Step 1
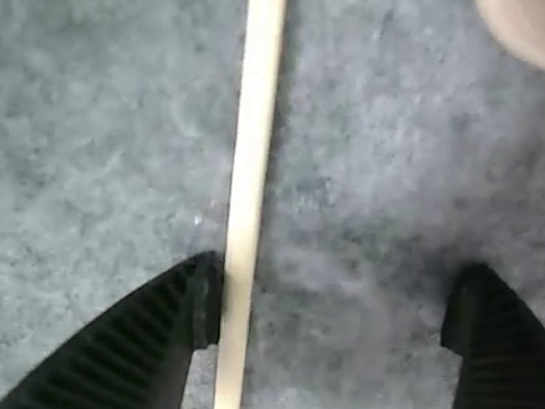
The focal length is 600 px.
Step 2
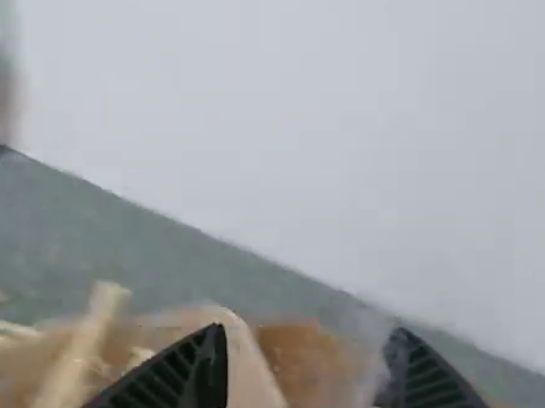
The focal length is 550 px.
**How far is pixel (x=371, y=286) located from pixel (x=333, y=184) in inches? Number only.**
4.2

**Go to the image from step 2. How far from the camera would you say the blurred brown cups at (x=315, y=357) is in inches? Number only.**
13.8

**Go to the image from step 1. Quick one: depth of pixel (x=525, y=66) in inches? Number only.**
4.3

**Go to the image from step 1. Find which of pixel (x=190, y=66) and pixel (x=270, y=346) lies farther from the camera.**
pixel (x=270, y=346)

